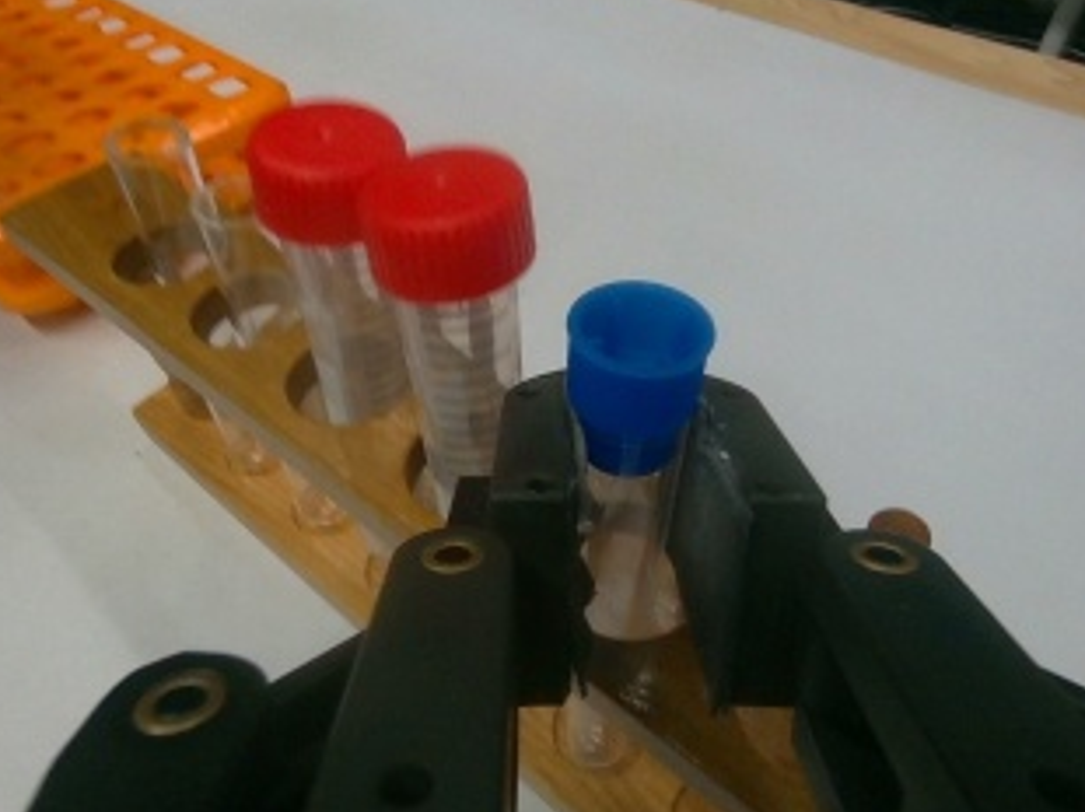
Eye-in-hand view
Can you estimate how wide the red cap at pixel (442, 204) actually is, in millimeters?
20 millimeters
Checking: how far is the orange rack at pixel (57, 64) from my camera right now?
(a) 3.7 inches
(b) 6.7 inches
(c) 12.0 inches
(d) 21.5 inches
c
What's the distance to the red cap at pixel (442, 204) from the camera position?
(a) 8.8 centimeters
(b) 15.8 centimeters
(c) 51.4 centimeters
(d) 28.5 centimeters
a
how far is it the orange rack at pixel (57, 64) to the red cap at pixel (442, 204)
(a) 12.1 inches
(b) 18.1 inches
a
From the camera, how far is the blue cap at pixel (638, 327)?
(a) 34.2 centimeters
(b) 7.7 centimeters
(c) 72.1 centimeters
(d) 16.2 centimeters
b
